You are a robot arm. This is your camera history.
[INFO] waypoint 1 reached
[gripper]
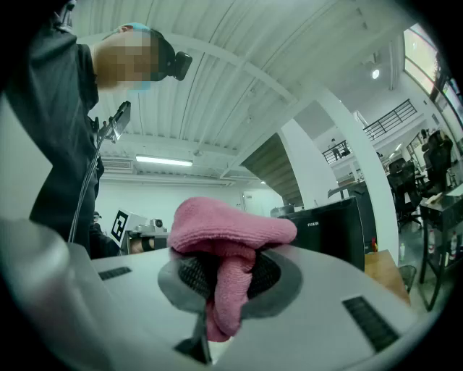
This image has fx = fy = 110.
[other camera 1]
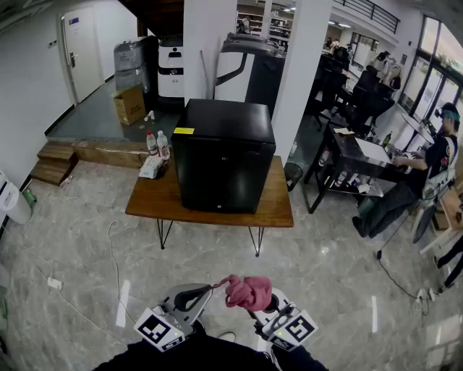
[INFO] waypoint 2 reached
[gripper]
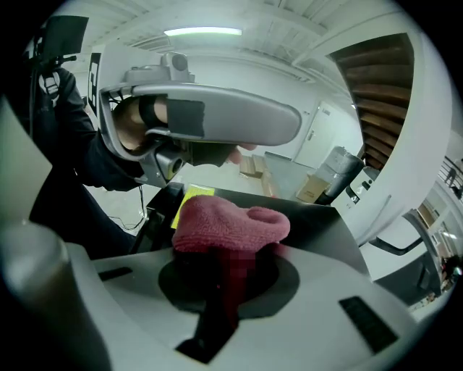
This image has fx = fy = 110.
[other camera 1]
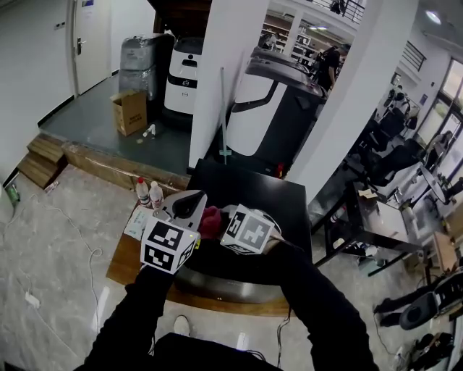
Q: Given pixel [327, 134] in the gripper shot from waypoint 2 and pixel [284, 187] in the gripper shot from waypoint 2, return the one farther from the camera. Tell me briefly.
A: Pixel [327, 134] in the gripper shot from waypoint 2, by depth.
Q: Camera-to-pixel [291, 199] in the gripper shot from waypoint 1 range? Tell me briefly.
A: 11.3 ft or so.
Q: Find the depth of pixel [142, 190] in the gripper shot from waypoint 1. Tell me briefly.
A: 8.9 ft.
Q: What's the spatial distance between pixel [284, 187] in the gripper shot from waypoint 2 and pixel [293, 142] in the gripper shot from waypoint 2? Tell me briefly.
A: They're about 5.7 ft apart.
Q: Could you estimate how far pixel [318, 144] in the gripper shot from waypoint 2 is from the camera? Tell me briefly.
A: Looks like 9.0 ft.
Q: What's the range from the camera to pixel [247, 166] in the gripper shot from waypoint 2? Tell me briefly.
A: Estimated at 9.4 ft.
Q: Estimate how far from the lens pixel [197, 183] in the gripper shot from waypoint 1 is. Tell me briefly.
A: 11.5 ft.
